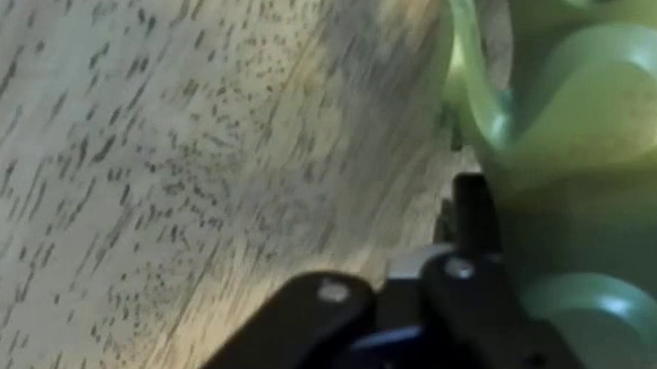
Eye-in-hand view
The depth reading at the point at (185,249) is 20 cm.
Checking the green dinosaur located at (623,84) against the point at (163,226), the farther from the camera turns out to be the point at (163,226).
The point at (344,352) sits 11 cm from the camera.
